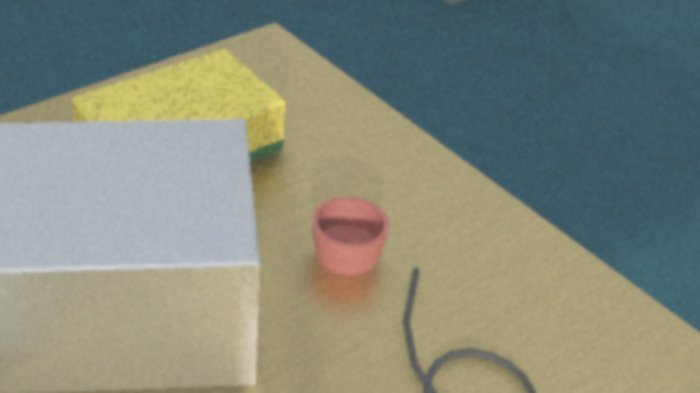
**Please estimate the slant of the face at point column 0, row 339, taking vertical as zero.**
0°

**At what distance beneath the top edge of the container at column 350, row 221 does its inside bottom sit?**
1.3 cm

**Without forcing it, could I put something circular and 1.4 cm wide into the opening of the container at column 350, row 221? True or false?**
true

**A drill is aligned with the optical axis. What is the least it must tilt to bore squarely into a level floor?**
50°

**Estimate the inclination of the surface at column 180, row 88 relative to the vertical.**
90°

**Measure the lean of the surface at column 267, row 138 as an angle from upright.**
3°

